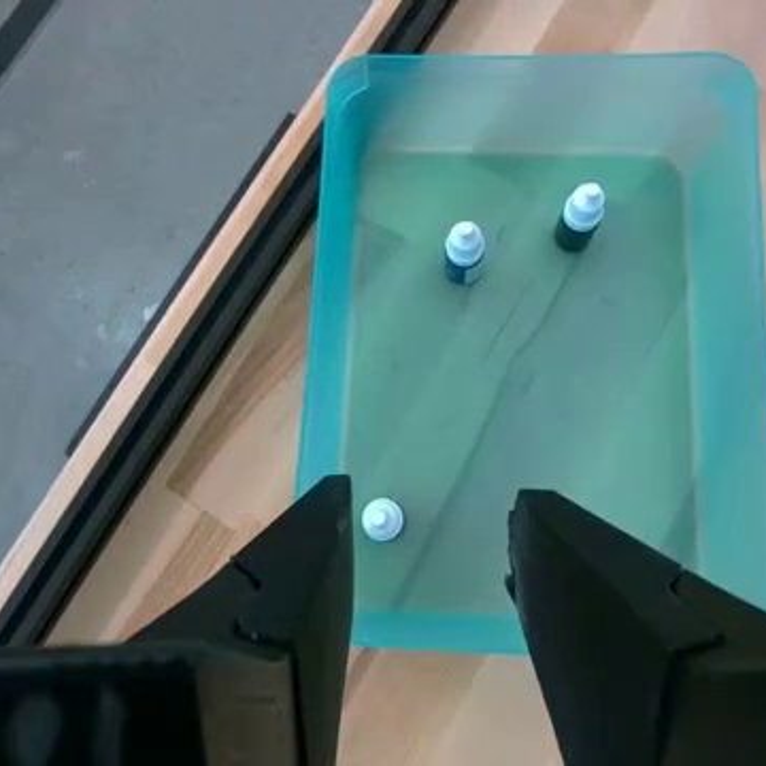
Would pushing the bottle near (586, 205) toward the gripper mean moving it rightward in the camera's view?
no
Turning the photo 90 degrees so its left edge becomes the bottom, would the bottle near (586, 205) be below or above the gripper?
above
